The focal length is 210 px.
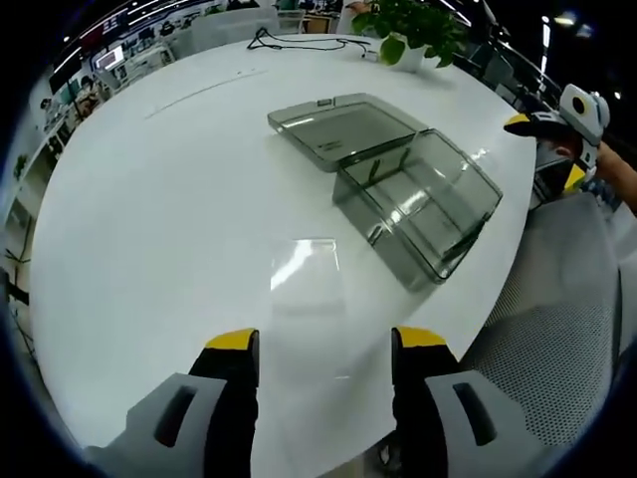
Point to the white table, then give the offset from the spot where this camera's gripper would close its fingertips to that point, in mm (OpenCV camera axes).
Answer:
(150, 219), offset (-178, -77, 44)

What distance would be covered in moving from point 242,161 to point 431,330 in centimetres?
24.2

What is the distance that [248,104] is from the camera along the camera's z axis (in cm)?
26.2

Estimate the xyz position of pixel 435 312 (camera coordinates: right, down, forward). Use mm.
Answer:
(95, 63, 151)

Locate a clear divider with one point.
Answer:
(306, 277)

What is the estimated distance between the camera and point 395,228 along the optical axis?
130mm

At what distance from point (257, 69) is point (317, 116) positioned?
31.3 cm

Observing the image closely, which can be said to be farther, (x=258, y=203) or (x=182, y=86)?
(x=182, y=86)

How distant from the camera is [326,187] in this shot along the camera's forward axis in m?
0.20

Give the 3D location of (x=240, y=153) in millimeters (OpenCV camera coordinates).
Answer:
(-92, -93, 207)

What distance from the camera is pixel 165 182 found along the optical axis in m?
0.18

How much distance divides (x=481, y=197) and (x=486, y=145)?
9.86 inches

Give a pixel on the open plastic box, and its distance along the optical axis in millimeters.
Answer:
(378, 231), 151 millimeters

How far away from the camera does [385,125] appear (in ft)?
0.73

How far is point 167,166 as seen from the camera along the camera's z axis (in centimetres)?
19.2

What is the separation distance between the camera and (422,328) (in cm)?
14.4

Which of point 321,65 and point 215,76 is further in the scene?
point 321,65

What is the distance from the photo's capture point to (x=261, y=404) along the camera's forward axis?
107 millimetres

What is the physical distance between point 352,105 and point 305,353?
28.9 cm

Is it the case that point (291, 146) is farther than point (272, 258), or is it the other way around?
point (291, 146)
